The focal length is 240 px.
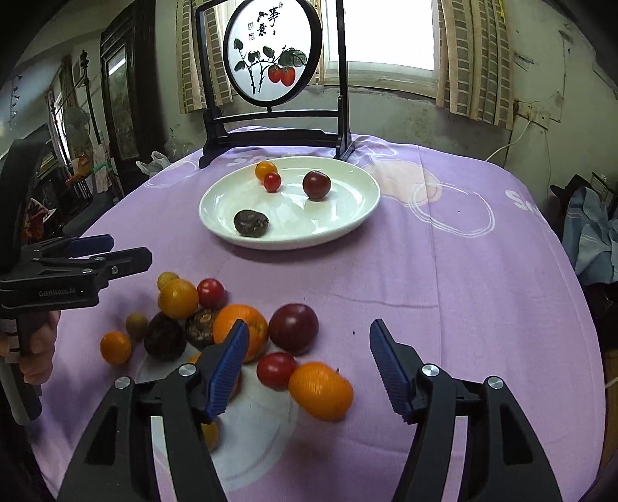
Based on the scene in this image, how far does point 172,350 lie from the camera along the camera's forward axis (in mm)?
173

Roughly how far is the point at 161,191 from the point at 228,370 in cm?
48.5

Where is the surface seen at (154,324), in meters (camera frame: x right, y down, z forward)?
(-0.146, 0.058, 0.183)

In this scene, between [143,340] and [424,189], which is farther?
[424,189]

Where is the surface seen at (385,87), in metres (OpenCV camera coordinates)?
(0.326, -0.761, 0.784)

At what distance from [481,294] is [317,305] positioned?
0.178 metres

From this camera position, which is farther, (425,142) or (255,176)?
(425,142)

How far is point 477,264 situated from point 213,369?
287 millimetres

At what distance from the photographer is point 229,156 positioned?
0.549m

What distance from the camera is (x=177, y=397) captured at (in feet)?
0.193

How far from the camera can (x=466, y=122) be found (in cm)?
73.4

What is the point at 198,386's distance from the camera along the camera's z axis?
7.0 centimetres

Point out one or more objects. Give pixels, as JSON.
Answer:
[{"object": "plate", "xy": [347, 220]}]

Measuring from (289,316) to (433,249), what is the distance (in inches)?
7.71

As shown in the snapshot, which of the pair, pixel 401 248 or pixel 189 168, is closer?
pixel 401 248

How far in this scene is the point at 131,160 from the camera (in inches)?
48.45

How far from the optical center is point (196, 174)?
18.62 inches

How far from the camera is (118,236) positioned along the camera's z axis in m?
0.325
